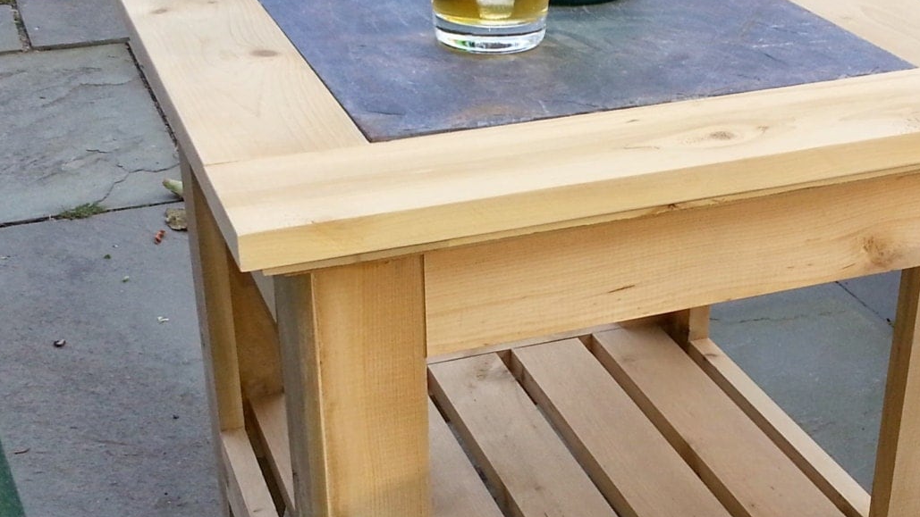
the slate tile inlay max extent	0.322 m
camera range to the slate tile inlay	1.135 m
distance from camera to the table top	1.014 m
